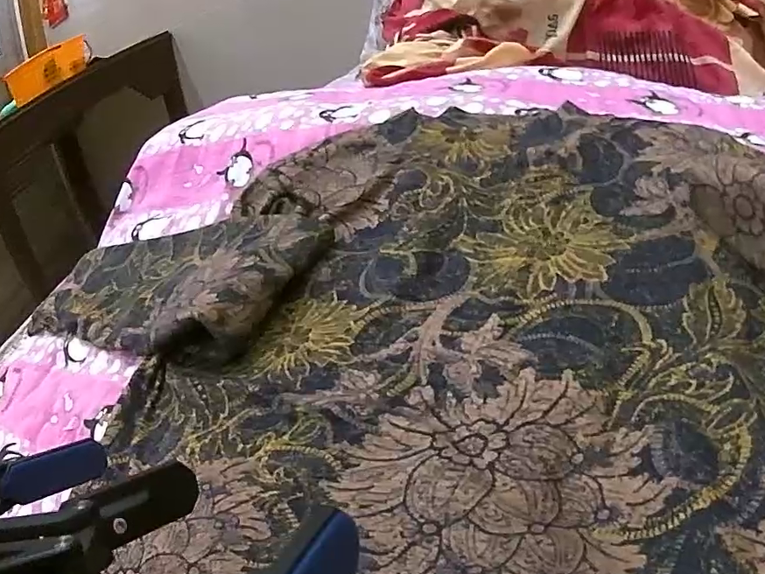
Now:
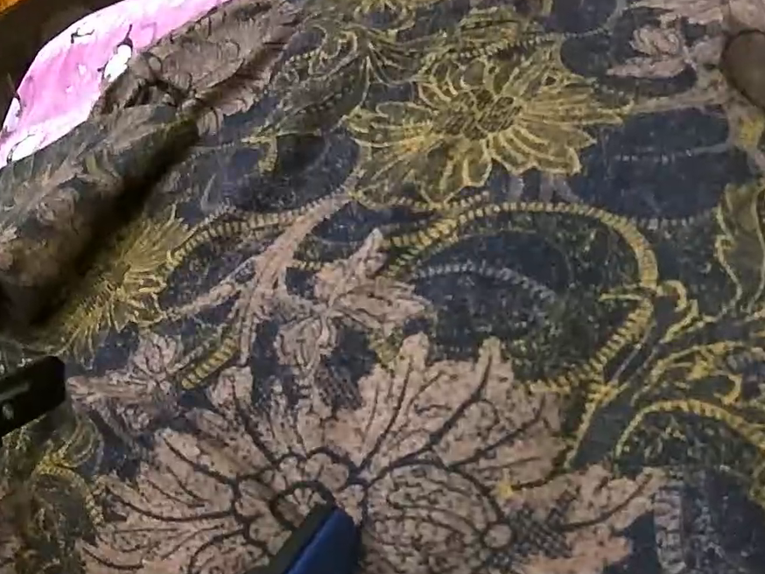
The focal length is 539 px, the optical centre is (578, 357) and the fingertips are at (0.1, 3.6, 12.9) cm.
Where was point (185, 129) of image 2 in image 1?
[327, 236]
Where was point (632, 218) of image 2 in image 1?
[637, 306]
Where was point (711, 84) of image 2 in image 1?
[685, 216]
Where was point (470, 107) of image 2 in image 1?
[538, 239]
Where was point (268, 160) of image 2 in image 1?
[411, 268]
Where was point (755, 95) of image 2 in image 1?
[711, 223]
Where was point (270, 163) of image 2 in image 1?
[414, 270]
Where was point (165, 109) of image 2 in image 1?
[304, 219]
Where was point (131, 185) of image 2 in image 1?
[296, 273]
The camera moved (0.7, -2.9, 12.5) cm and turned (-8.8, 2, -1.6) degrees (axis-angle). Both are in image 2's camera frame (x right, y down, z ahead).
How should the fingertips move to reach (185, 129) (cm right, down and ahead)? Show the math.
Same point in image 1: (327, 236)
Lens distortion: too large to triangulate
Depth ≈ 19.1 cm
Right of the camera ≈ -19.1 cm
Down from the camera ≈ -11.1 cm
Offset = (right, down, depth) − fingertips = (-19.1, -11.1, 19.1) − (0.1, 3.6, 12.9) = (-19.2, -14.7, 6.2) cm
Would the fingertips close on that exact spot? no
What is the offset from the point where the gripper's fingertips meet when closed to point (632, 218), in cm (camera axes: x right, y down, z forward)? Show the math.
Same point in image 1: (637, 306)
Lens distortion: too large to triangulate
Depth ≈ 15.4 cm
Right of the camera = (x − centre x) × depth ÷ focal length = (632 − 578) × 15.4 ÷ 539 = 1.5 cm
Down from the camera = (y − centre y) × depth ÷ focal length = (218 − 357) × 15.4 ÷ 539 = -4.0 cm
Offset = (right, down, depth) − fingertips = (1.5, -4.0, 15.4) − (0.1, 3.6, 12.9) = (1.4, -7.6, 2.5) cm
Would the fingertips close on that exact spot? no
